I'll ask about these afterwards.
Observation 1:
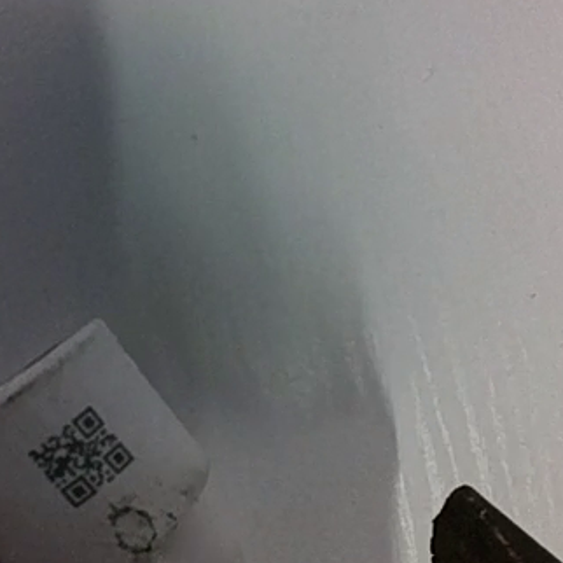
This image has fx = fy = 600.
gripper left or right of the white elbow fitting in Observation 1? right
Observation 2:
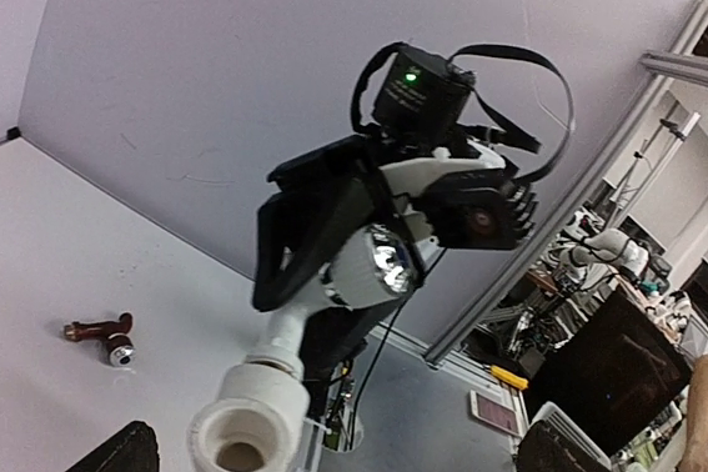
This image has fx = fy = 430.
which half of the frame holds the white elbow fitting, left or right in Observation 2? left
